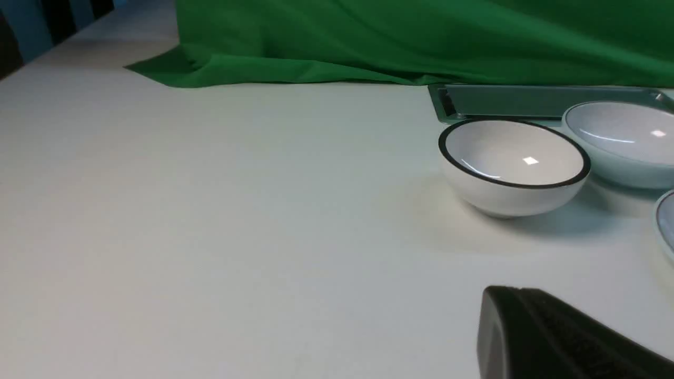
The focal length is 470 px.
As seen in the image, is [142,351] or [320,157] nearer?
[142,351]

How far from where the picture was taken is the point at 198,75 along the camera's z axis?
0.634 meters

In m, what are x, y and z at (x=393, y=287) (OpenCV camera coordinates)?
(0.038, 0.064, 0.330)

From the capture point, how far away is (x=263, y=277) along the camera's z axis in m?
0.347

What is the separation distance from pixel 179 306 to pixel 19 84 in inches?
22.94

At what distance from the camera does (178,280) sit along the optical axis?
350mm

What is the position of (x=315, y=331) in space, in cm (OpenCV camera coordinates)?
(-1.5, 8.7, 30.3)

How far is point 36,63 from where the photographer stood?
781mm

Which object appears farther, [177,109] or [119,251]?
[177,109]

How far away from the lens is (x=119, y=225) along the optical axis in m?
0.412

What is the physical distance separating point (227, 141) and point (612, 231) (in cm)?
38.0

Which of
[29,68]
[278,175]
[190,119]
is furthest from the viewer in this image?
[29,68]

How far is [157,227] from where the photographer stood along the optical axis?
40.5 cm

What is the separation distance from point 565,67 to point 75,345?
0.619 metres

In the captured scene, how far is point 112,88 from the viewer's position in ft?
2.235

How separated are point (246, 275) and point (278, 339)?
0.066 m

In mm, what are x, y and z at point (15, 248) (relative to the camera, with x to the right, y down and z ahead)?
(-266, 43, 392)

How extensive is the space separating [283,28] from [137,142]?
231mm

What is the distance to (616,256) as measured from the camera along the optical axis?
1.121 feet

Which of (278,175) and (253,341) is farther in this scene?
(278,175)

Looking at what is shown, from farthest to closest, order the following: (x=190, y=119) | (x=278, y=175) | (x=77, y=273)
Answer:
(x=190, y=119) → (x=278, y=175) → (x=77, y=273)

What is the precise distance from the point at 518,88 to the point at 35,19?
29.21 inches

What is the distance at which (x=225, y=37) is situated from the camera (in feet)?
2.023
